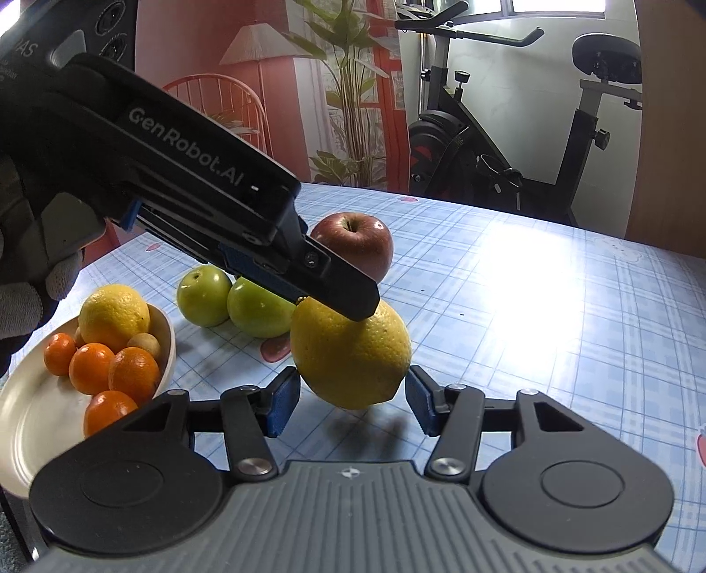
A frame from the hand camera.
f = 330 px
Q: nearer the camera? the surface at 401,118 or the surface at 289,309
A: surface at 289,309
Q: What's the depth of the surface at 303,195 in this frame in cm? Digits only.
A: 51.2
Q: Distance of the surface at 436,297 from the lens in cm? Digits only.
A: 24.5
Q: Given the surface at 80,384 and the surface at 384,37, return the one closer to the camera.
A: surface at 80,384
